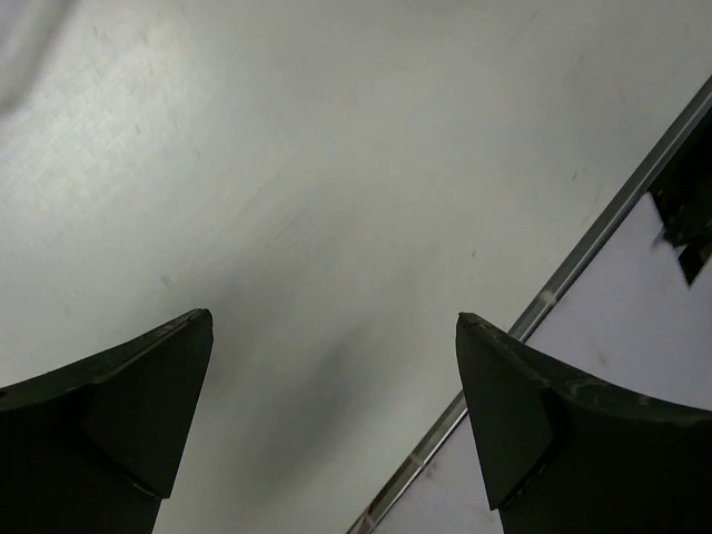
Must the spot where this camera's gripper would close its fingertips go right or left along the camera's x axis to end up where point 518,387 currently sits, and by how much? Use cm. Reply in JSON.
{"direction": "right", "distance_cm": 4.2}

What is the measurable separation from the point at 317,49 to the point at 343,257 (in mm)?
121

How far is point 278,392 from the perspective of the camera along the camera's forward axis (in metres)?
0.26

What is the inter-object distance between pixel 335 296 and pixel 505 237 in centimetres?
13.6

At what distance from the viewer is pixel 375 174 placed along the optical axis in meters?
0.27

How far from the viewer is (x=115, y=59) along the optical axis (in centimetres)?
21.0

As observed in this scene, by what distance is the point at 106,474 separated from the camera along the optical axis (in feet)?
0.29

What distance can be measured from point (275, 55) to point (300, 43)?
0.02 metres

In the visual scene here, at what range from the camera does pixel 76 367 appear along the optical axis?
0.305 feet

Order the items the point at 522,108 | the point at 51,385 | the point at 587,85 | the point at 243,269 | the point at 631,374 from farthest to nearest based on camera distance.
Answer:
the point at 631,374 → the point at 587,85 → the point at 522,108 → the point at 243,269 → the point at 51,385

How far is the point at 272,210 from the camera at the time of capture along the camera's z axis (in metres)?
0.25

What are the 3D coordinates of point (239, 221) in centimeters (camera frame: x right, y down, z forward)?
(-6.0, -2.7, 24.2)

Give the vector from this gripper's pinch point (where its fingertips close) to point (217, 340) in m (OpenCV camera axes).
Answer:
(-0.068, 0.023, 0.096)

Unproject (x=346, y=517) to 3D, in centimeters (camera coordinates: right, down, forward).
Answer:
(-0.1, 16.7, 29.4)

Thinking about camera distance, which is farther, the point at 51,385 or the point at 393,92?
the point at 393,92

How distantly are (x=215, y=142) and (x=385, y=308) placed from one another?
143mm

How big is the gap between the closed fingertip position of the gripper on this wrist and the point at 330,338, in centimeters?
12.6

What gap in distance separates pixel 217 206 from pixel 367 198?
9.0 cm

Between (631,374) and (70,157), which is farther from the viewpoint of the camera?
(631,374)

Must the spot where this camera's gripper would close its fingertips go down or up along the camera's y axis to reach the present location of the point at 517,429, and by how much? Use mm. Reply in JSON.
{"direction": "down", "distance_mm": 18}

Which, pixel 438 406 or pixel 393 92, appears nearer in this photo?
pixel 393 92

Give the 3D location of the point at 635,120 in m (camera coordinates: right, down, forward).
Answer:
(0.235, -0.123, 0.353)

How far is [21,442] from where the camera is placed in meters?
0.07

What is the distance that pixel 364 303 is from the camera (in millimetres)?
278

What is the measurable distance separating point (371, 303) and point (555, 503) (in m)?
0.20

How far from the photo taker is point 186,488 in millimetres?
250

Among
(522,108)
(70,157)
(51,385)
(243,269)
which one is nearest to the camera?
(51,385)
